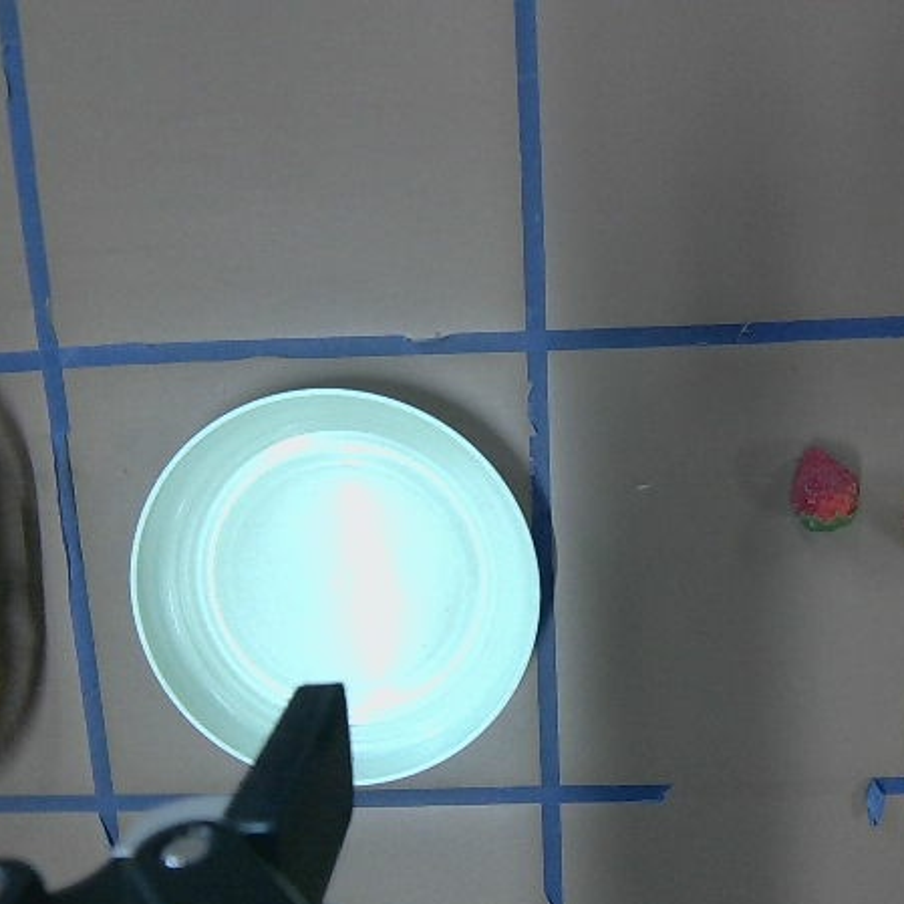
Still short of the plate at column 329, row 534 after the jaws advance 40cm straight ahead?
No.
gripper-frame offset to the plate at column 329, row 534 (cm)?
Measured from the fingertips in the tool frame, the plate at column 329, row 534 lies 13.3cm left, 5.1cm down and 29.7cm forward.
